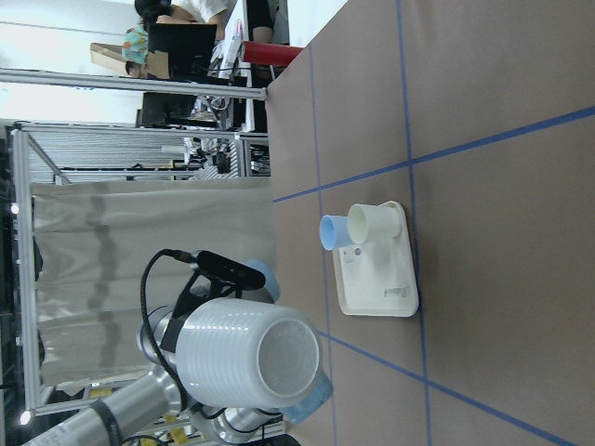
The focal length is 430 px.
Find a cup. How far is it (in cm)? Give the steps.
Pixel: (370, 223)
Endpoints: (348, 223), (401, 223)
Size in pixels = 401 − 348 = 53 px
Real size ≈ 10.1 cm
Depth = focal length × real size / size in pixels = 430 × 10.1 / 53 = 81.9 cm
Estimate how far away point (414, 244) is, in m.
0.785
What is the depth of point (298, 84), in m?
1.255
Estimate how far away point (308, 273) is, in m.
1.261
